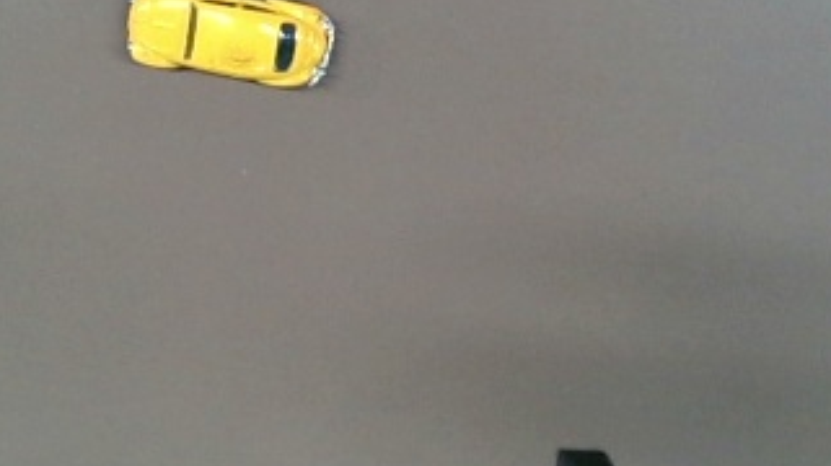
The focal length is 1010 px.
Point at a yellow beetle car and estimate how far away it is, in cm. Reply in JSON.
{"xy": [273, 42], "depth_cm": 51.4}
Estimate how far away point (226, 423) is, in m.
0.592
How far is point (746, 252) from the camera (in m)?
0.564
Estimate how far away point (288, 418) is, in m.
0.590
